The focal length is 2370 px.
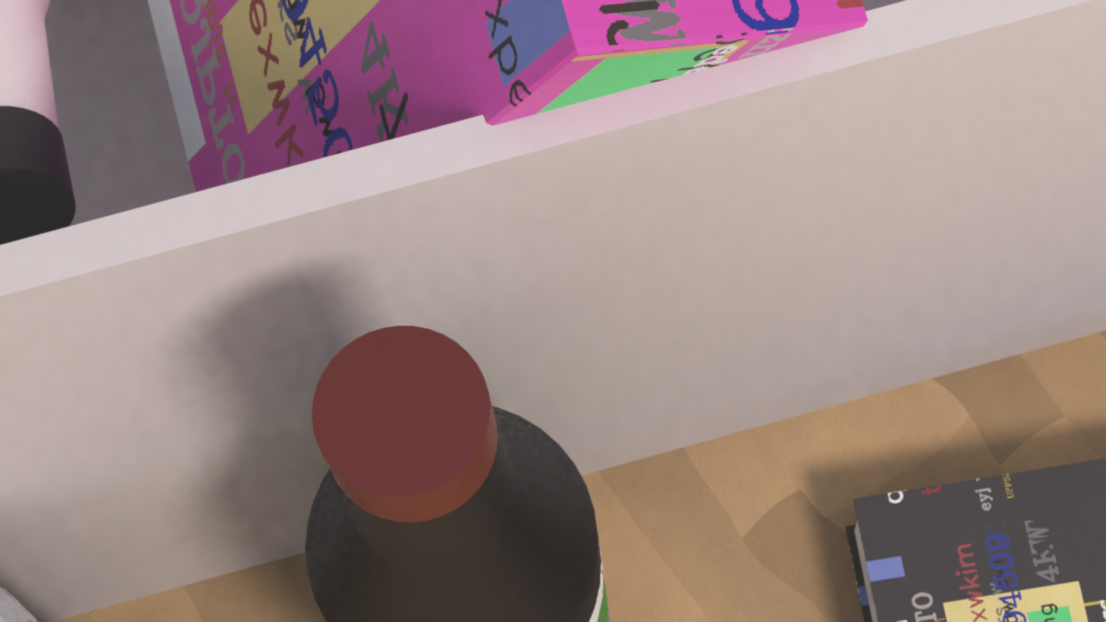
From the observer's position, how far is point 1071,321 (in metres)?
0.619

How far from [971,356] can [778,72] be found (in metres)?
0.218

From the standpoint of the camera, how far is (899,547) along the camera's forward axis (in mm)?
588

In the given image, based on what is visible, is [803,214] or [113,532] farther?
[113,532]

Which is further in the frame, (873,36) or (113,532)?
(113,532)

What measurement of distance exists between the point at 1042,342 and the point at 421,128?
0.245m

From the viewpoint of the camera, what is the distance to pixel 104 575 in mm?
596

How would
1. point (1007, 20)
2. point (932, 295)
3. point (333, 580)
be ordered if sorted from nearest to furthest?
point (1007, 20) → point (333, 580) → point (932, 295)

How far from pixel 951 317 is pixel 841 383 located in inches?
1.62

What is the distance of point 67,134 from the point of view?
66.6cm

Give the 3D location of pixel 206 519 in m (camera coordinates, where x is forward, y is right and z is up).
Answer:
(0.575, -0.084, -0.051)

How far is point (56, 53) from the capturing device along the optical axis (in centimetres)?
67.5

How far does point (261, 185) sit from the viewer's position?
0.422 meters

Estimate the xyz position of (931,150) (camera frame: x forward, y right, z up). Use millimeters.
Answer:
(475, 76, 32)

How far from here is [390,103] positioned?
1.490 ft

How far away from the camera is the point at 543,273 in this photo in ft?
1.575

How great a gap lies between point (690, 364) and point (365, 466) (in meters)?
0.183

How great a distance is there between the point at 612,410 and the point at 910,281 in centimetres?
8.2

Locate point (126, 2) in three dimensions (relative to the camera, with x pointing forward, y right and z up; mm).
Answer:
(679, -122, 89)

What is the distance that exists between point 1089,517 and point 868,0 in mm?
166

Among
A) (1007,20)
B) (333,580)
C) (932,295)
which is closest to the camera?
(1007,20)

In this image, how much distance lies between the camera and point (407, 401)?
39.6cm

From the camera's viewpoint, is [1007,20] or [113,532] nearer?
[1007,20]
